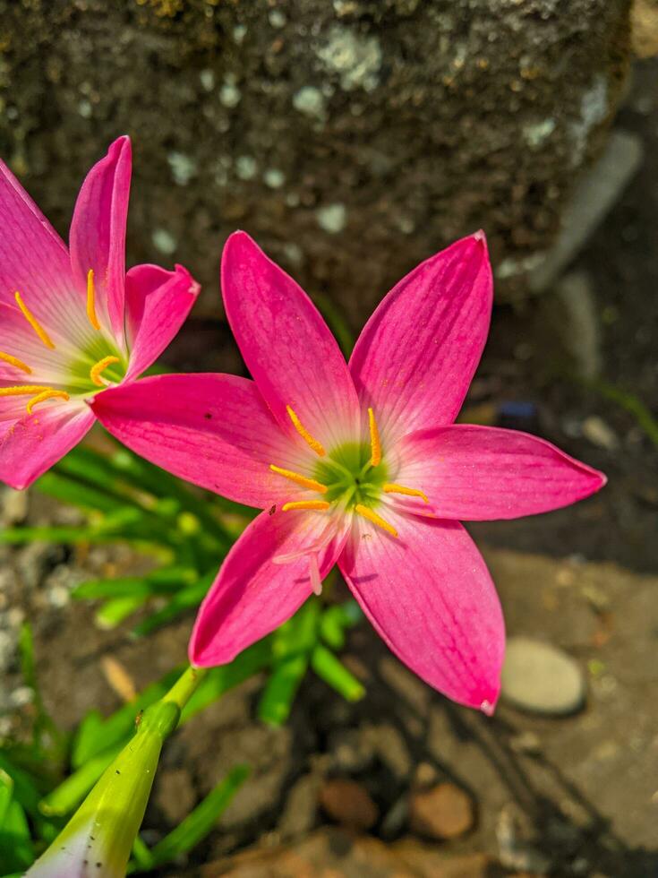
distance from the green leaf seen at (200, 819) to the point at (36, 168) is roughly 5.0 inches
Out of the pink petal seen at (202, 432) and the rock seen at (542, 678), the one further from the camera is the rock.
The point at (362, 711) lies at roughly 9.0 inches from the camera.
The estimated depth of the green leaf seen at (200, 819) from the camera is 7.1 inches.
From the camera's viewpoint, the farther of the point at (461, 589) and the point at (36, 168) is the point at (36, 168).
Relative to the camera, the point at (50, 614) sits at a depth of 9.4 inches.
